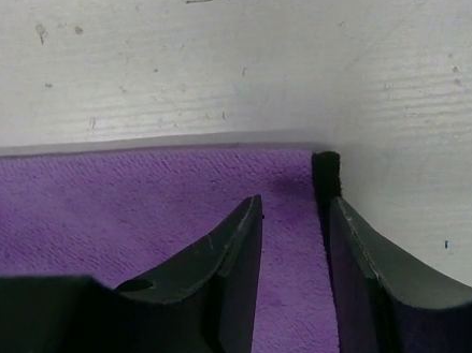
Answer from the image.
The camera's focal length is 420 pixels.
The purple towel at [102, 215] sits 18 cm from the camera.
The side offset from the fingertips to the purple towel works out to 8 cm to the left.
